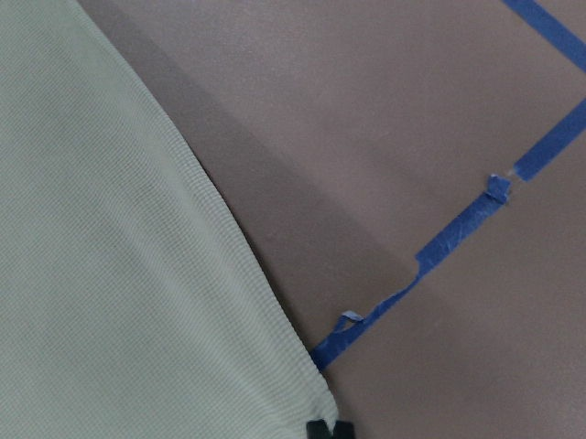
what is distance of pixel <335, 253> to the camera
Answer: 202 mm.
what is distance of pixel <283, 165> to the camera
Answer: 211 mm.
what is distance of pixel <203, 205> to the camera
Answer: 202 mm.
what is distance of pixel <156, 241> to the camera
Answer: 209 mm.
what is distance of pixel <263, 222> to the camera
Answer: 209 mm.
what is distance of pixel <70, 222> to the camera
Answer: 220 mm.
